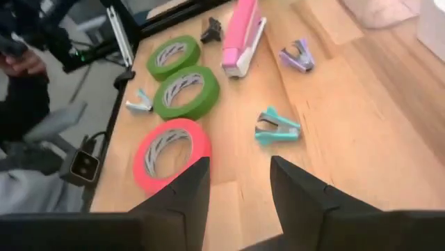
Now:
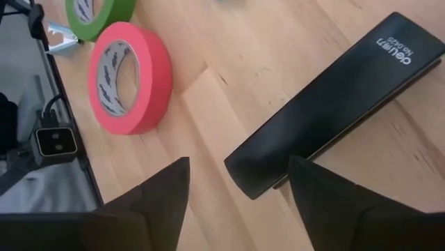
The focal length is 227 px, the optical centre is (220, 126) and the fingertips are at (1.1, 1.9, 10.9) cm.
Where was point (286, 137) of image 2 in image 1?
out of view
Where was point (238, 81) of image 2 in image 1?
[251, 202]
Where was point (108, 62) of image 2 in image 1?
[165, 136]
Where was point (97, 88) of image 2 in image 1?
[148, 148]
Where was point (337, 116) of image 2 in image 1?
out of view
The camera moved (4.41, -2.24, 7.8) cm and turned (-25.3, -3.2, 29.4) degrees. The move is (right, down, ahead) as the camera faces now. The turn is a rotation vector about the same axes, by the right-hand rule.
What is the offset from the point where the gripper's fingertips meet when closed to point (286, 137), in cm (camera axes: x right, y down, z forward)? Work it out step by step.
Same point in image 1: out of view, so can't triangulate
Depth ≈ 12.0 cm
Right of the camera = (x - centre x) * depth / focal length = (286 - 220) * 12.0 / 227 = 3.5 cm
Down from the camera = (y - centre y) * depth / focal length = (137 - 126) * 12.0 / 227 = 0.6 cm
From the fingertips = (right, down, depth) - fingertips = (3.5, 0.6, 12.0) - (1.1, 1.9, 10.9) = (2.4, -1.3, 1.1) cm
Is that point where the fingertips would close? maybe
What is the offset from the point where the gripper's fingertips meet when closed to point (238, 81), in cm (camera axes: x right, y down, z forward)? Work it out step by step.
Same point in image 1: (251, 202)
Lens distortion: small
Without the rotation = (251, 202) rotated by (25.3, 3.2, -29.4) degrees = (270, 76)
Disparity in x = 270 - 238 = 32 px
Pixels from centre = 270 - 220 = 50 px
Depth = (focal length * move right - pixels from centre * move ahead) / disparity = (227 * 4.41 - 50 * 7.8) / 32 = (1001.07 - 390) / 32 = 611.07 / 32 = 19.1 cm
Right of the camera = (x - centre x) * depth / focal length = (238 - 220) * 19.1 / 227 = 1.5 cm
Down from the camera = (y - centre y) * depth / focal length = (81 - 126) * 19.1 / 227 = -3.8 cm
From the fingertips = (right, down, depth) - fingertips = (1.5, -3.8, 19.1) - (1.1, 1.9, 10.9) = (0.4, -5.7, 8.2) cm
Is that point where the fingertips would close? no
